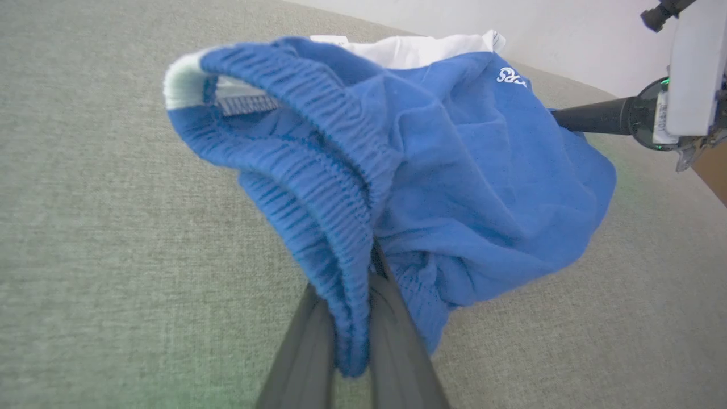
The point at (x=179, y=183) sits 11.9 cm from the camera.
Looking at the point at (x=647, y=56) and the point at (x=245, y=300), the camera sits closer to the point at (x=245, y=300).
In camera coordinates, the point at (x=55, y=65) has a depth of 13.2 cm.
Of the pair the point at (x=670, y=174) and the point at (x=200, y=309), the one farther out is the point at (x=670, y=174).
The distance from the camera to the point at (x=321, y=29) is 24.0 cm.
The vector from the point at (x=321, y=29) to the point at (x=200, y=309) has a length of 24.3 cm.
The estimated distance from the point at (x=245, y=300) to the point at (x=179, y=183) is 5.9 cm.
